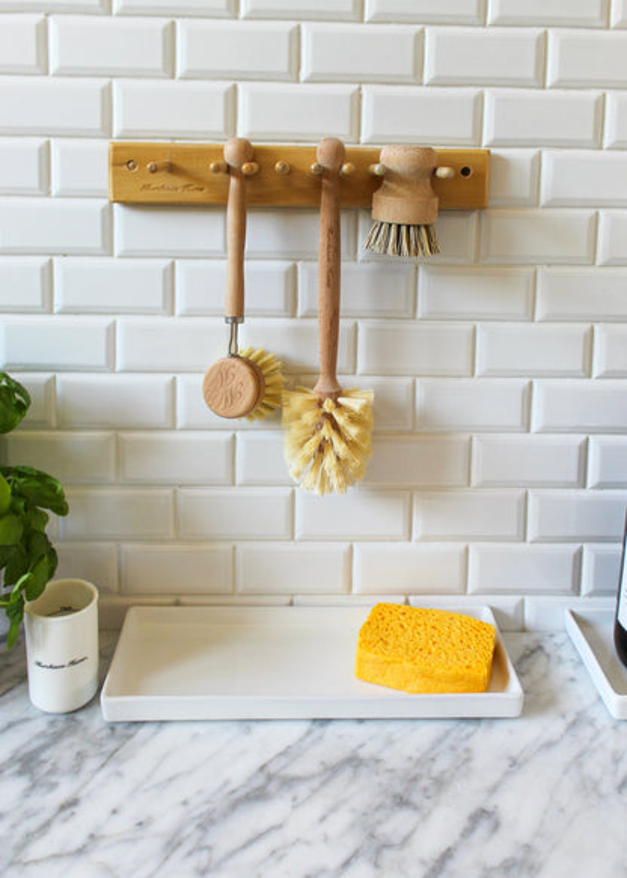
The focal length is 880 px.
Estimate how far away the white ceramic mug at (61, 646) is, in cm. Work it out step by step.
Endpoints: (60, 579), (63, 714)
Actual span ≈ 13.1 cm
Span in the image = √((63 − 60)² + (714 − 579)²) = 135 px
Distance = focal length × actual span ÷ span in the image = 880 × 13.1 ÷ 135 = 85.4 cm
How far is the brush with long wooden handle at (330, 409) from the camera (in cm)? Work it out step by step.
Endpoints: (339, 141), (324, 495)
Actual span ≈ 36.3 cm
Span in the image = √((339 − 324)² + (495 − 141)²) = 354 px
Distance = focal length × actual span ÷ span in the image = 880 × 36.3 ÷ 354 = 90.2 cm
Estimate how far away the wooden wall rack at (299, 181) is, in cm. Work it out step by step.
Endpoints: (108, 174), (489, 181)
Actual span ≈ 38.6 cm
Span in the image = √((489 − 108)² + (181 − 174)²) = 381 px
Distance = focal length × actual span ÷ span in the image = 880 × 38.6 ÷ 381 = 89.2 cm
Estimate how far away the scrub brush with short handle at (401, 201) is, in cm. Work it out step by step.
Endpoints: (401, 145), (401, 257)
Actual span ≈ 10.9 cm
Span in the image = 257 − 145 = 112 px
Distance = focal length × actual span ÷ span in the image = 880 × 10.9 ÷ 112 = 85.6 cm
